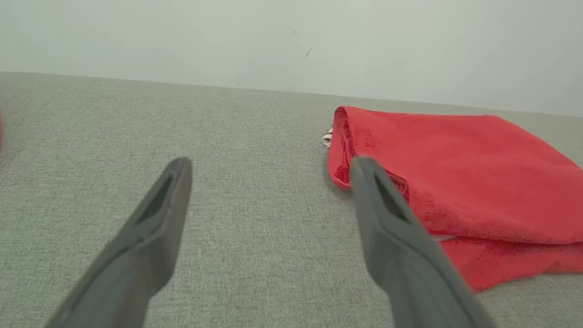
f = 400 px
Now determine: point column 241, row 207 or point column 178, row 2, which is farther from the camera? point column 178, row 2
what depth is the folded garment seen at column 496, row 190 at 29.6 cm
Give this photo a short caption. Red fabric on a grey surface
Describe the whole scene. A piece of red fabric lies folded over itself on the right side of a grey, textured surface, with a plain pale area behind it. Two dark gripper fingers reach in from the bottom, and a sliver of something red shows at the left edge.
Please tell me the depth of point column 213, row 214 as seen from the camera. 26.7 cm
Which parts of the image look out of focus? The gripper fingers
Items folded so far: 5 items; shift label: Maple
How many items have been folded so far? So far, 5 items have been folded.
